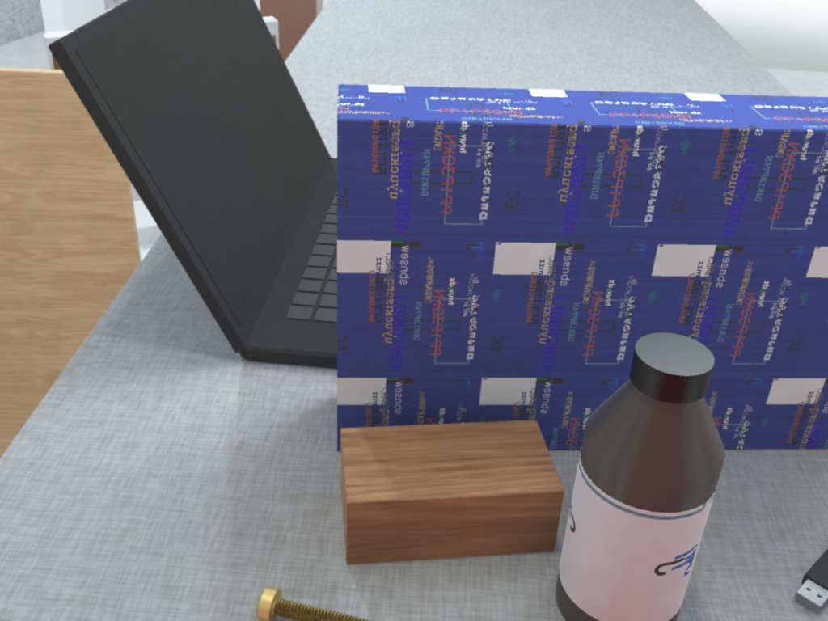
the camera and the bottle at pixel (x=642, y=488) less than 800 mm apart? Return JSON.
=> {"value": true}
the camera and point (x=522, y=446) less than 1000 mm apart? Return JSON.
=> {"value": true}
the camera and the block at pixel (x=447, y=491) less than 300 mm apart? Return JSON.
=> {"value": false}
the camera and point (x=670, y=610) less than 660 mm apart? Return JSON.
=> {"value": true}
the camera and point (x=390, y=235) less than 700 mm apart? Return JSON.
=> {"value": true}
